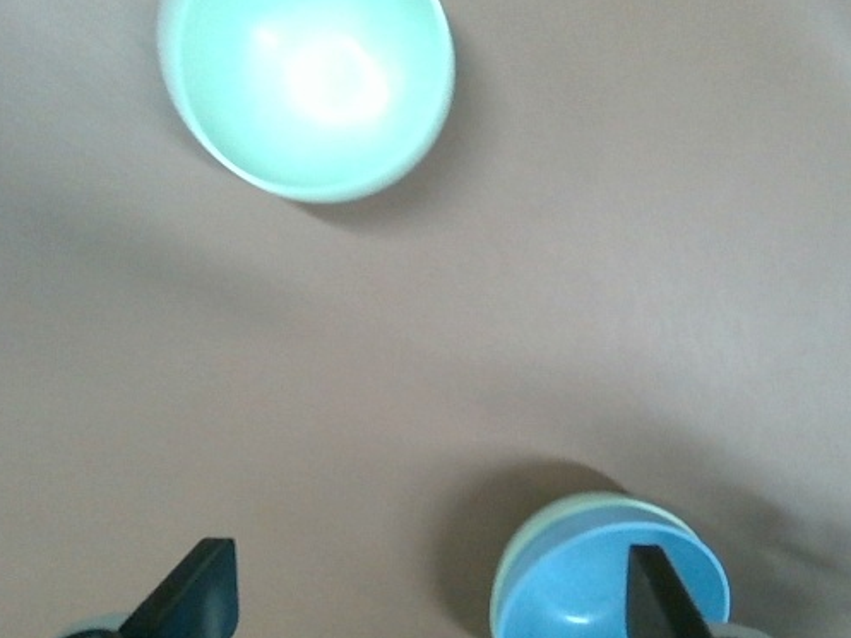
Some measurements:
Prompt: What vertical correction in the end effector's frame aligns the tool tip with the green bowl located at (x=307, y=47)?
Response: You'd move 197 mm up.

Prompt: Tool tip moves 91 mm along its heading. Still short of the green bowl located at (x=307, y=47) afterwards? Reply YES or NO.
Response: YES

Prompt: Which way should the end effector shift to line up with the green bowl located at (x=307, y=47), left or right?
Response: Looks like left.

